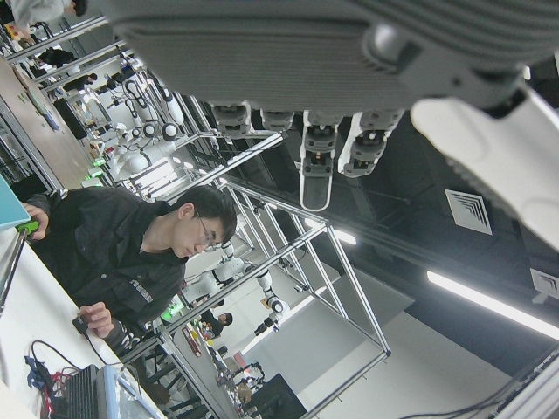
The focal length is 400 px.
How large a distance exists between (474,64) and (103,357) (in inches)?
47.03

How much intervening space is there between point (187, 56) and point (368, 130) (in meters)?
0.128

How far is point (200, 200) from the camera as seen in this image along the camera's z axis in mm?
1259

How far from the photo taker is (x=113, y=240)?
1.272 metres

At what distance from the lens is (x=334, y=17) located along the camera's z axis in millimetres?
75

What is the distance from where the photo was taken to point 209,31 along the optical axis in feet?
0.259

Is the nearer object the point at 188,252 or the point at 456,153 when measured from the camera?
the point at 456,153

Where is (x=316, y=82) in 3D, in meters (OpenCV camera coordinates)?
(0.008, -0.029, 0.094)

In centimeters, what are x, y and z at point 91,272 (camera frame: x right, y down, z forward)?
(-58.5, 20.1, 124.6)

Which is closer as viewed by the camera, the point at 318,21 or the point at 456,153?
the point at 318,21

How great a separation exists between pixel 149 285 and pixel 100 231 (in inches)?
9.31

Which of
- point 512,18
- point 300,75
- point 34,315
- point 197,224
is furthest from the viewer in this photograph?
point 197,224

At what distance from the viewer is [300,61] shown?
8.6 cm

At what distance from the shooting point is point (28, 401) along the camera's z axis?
2.031 ft

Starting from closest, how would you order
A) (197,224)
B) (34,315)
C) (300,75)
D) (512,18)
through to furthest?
(512,18), (300,75), (34,315), (197,224)

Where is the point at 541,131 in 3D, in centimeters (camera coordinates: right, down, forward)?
(5.4, -1.6, 8.4)

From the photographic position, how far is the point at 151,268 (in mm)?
1318

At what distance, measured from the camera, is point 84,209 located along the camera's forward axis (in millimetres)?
1258

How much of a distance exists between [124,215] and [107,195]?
0.303 ft

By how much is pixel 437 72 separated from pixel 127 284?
1.354 meters

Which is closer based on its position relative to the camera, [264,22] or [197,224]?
[264,22]

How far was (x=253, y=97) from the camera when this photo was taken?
0.337 ft

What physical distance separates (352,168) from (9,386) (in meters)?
0.653
